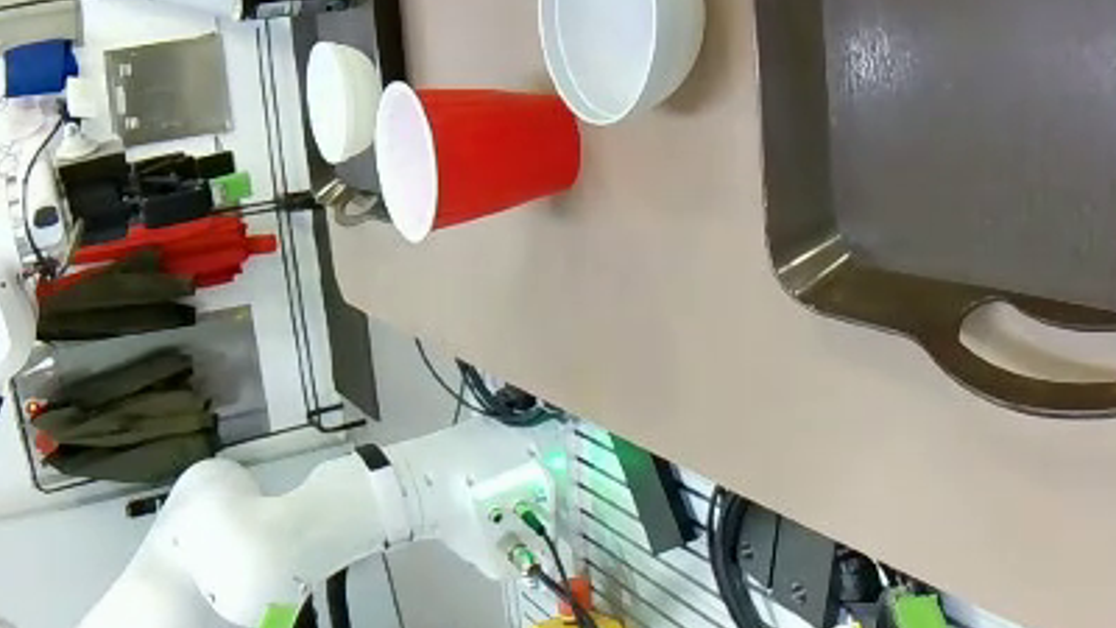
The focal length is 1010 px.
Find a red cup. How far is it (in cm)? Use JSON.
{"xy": [464, 157], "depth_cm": 57.1}
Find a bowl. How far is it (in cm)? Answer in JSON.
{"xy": [623, 18], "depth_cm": 53.9}
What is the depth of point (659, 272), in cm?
57.4
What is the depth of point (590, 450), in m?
1.013
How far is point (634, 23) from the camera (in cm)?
53.6
